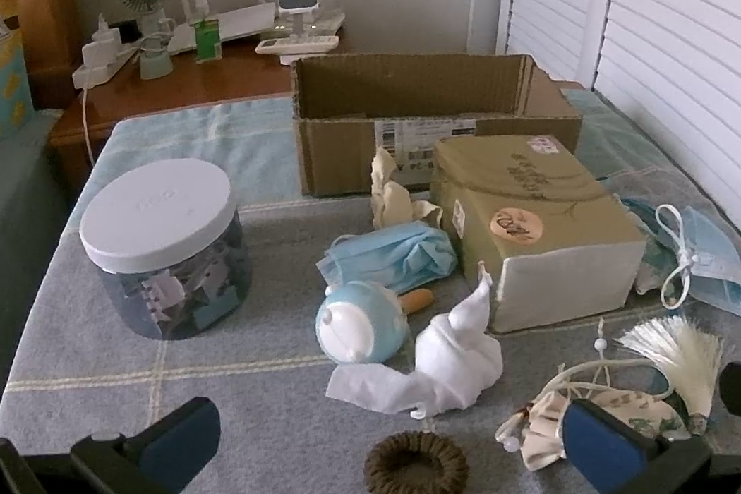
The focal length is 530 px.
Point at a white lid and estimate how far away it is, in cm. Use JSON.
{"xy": [172, 207], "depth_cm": 28.1}
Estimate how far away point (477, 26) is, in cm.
102.4
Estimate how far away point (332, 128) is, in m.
0.359
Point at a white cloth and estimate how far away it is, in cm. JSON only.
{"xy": [459, 360], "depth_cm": 25.2}
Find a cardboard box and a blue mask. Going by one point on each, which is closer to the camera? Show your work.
Cardboard box: pixel (353, 102), depth ~ 47.9 cm
Blue mask: pixel (404, 258), depth ~ 31.7 cm
Compare the depths: 31.7 < 47.9
Closer: blue mask
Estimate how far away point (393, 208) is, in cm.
35.5
